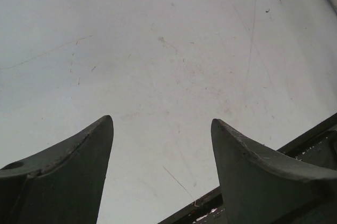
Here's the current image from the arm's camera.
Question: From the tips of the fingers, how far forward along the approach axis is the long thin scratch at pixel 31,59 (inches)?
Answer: 6.9in

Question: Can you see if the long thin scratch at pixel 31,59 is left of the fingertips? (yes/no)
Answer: yes

